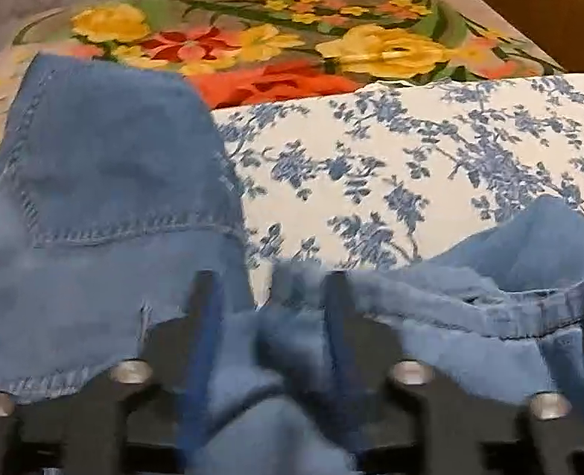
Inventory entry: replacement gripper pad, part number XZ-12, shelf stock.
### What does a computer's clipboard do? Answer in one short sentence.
It temporarily holds copied or cut data so it can be pasted elsewhere.

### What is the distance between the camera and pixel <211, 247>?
21.9 cm or so.

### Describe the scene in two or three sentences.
Blue denim clothing lies on a white fabric with a blue floral print. Behind it is another fabric with large yellow and red flowers. Blurry dark gripper parts show along the bottom edge.

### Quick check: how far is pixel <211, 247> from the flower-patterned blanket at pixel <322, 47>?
roughly 88.7 cm

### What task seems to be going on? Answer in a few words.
Handling or folding clothes.

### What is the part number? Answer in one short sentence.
The part number is XZ-12.

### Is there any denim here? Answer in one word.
Yes

